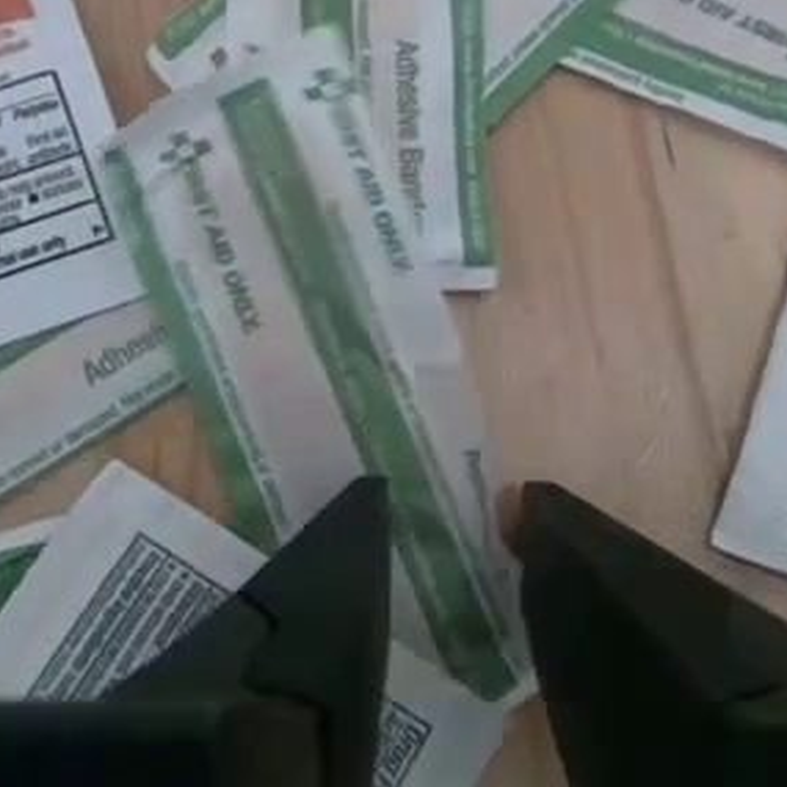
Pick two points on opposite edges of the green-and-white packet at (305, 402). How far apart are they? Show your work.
Real span: about 3.3 cm
Edge pixels: (214, 437), (460, 345)
Apparent span = sqrt((460 - 214)^2 + (437 - 345)^2) = 263 px
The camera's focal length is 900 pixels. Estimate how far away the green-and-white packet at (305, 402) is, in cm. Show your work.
Depth = focal length * real span / apparent span = 900 * 3.3 / 263 = 11.3 cm
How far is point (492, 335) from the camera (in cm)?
11.5
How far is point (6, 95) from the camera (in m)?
0.117
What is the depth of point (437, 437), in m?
0.112
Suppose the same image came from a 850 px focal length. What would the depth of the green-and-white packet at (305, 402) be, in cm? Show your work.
Depth = focal length * real span / apparent span = 850 * 3.3 / 263 = 10.7 cm
